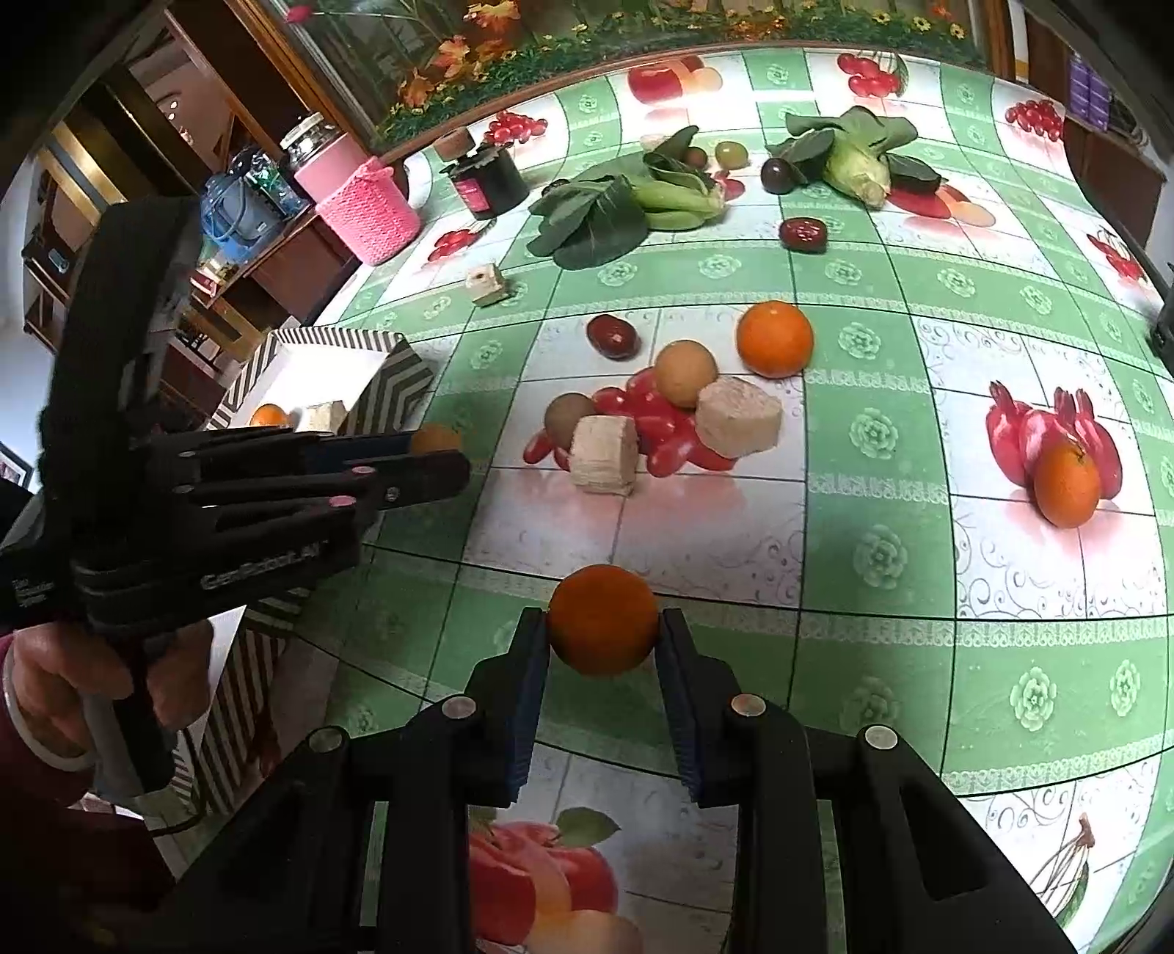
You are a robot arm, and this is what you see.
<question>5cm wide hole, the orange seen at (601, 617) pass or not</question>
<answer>yes</answer>
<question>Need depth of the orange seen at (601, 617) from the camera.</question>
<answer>10.9cm</answer>
